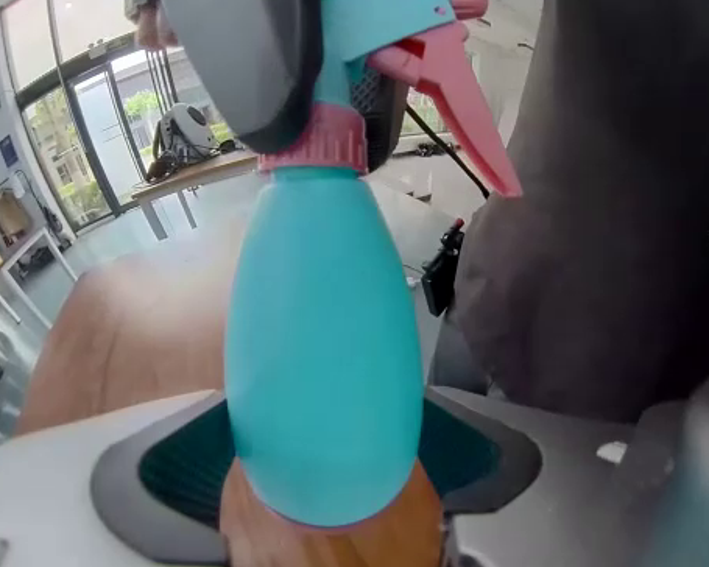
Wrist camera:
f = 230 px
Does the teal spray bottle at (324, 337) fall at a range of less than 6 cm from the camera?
No
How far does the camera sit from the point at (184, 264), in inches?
About 16 in.
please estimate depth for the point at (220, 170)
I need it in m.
The camera is 1.04 m from the point at (220, 170).
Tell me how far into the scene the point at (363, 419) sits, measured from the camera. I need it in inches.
About 3 in from the camera.
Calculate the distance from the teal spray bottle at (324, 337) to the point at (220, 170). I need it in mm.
My estimate is 1339 mm.
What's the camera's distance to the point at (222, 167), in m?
It's about 1.04 m away.
